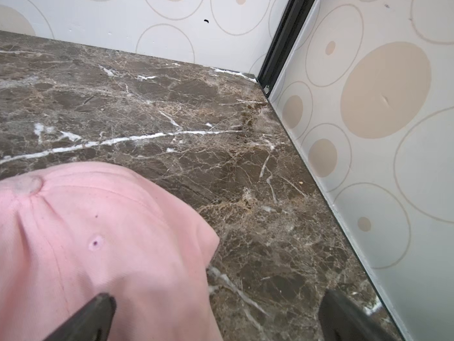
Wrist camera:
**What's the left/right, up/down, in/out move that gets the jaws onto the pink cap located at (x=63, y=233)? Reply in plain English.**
Approximately 8.5 centimeters left, 1.1 centimeters up and 2.9 centimeters forward.

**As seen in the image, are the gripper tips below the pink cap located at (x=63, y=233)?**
Yes.

